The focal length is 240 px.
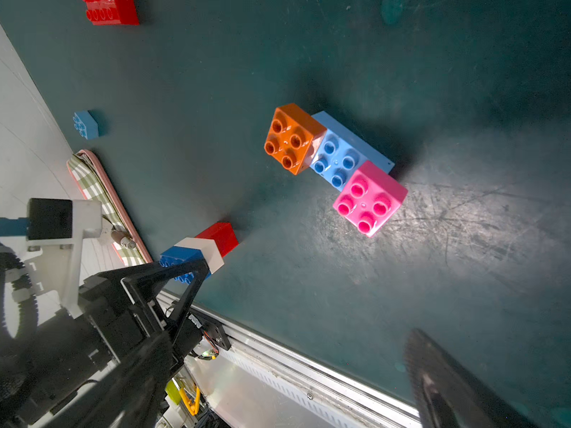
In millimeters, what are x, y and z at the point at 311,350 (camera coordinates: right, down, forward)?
(34, 170, 326)

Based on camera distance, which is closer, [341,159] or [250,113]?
[341,159]

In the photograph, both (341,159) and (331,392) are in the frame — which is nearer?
(341,159)

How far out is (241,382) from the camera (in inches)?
21.53

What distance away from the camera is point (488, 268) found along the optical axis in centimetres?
16.3

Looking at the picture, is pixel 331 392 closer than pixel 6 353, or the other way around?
pixel 6 353

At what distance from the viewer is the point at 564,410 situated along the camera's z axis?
0.173 meters

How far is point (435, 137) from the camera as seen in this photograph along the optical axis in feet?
0.488

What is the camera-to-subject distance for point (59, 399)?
182 millimetres

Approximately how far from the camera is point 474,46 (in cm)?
12.3

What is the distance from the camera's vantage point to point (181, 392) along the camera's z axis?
897 mm

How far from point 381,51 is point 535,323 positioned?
7.46 inches

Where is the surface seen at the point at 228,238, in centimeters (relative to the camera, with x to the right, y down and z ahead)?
(-7.4, 3.0, 31.0)

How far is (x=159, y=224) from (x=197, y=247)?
0.227 meters

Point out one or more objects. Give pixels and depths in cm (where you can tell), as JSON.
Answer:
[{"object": "pink brick", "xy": [369, 198], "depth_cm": 14.8}, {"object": "orange brick", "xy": [292, 138], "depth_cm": 15.7}, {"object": "red brick", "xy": [111, 11]}, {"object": "light-blue brick", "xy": [339, 155], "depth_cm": 16.8}]

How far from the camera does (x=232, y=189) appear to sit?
281mm

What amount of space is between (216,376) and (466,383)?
0.723 meters

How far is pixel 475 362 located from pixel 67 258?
1.115 ft
